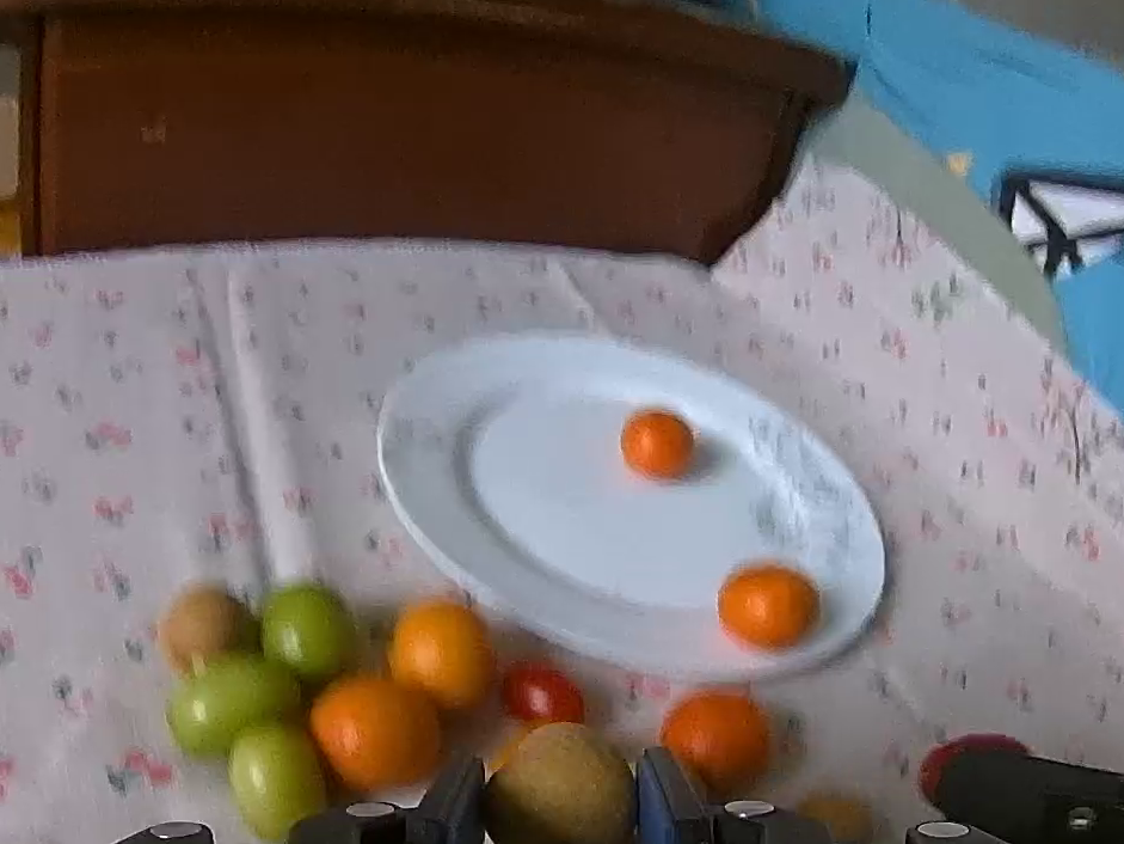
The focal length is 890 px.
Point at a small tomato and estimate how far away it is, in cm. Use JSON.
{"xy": [544, 690], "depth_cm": 25.0}
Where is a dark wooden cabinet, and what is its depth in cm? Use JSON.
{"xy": [398, 112], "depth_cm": 41.8}
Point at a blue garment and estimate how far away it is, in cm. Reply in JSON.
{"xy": [1080, 171], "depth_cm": 35.0}
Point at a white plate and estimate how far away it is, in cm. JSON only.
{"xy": [566, 518], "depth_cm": 32.8}
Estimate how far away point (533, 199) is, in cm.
48.5
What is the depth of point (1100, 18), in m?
0.902
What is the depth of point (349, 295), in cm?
42.2
